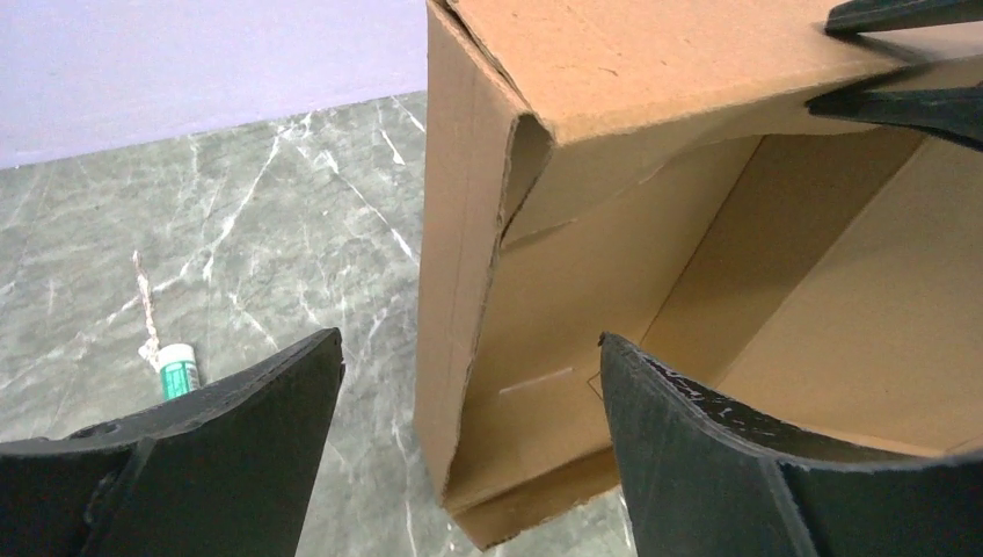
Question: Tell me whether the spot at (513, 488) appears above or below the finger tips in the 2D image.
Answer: below

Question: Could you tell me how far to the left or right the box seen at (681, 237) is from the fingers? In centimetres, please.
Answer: right: 11.3 centimetres

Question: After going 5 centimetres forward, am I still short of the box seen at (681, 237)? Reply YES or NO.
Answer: YES

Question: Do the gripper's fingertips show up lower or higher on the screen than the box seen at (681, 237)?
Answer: lower

